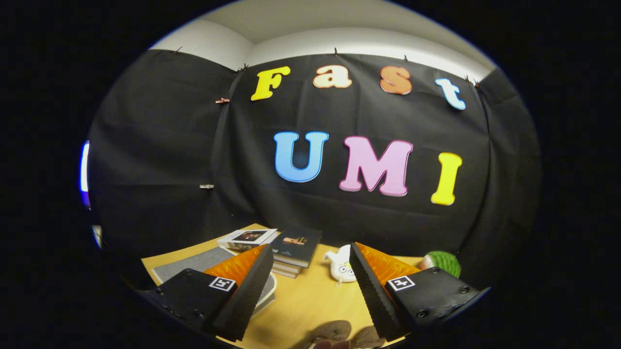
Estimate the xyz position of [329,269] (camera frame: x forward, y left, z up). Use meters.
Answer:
(0.544, -0.060, -0.406)

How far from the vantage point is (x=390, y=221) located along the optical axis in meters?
0.75

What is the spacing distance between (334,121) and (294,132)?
9.58 inches

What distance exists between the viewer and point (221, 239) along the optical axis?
2.044 feet

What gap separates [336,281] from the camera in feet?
1.52

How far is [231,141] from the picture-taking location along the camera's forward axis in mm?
1039

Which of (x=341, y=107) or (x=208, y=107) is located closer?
(x=341, y=107)

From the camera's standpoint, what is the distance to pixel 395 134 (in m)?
0.71

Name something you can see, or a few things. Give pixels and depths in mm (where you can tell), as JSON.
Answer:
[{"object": "green ball", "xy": [444, 262]}, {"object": "wooden table", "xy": [310, 300]}, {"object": "white booklet", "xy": [247, 238], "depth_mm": 598}, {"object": "white plush toy", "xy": [342, 266], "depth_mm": 467}, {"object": "grey mat", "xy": [194, 264], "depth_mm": 282}]

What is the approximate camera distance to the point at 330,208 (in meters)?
0.84

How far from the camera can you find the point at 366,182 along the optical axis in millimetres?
781

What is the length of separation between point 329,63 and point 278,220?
125.4 cm

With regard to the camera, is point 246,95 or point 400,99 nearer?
point 400,99

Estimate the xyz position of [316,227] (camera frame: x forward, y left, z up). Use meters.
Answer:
(0.875, -0.008, -0.304)

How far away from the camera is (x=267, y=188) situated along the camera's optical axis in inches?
37.25

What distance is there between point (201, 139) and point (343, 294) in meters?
1.37

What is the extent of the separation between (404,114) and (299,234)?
86.6 cm

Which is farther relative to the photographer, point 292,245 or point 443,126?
point 443,126
